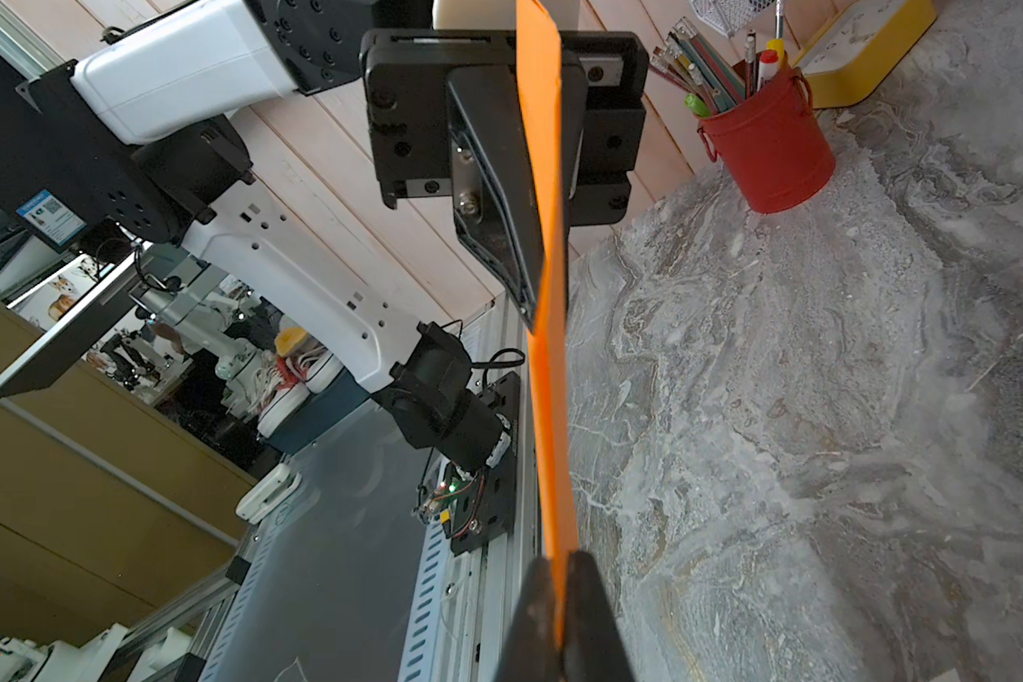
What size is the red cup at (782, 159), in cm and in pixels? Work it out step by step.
Physical size ≈ 11.1 cm
Edge pixels: (746, 101), (807, 198)
Size in the image = sqrt((807 - 746)^2 + (198 - 101)^2) = 115 px
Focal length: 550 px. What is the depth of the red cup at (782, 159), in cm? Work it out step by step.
Distance from the camera = focal length * physical size / size in the image = 550 * 11.1 / 115 = 53.1 cm
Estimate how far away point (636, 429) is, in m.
0.47
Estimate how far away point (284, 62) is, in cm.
29.7
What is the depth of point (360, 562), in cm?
61.3
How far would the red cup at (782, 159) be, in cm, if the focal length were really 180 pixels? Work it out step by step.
Distance from the camera = focal length * physical size / size in the image = 180 * 11.1 / 115 = 17.4 cm
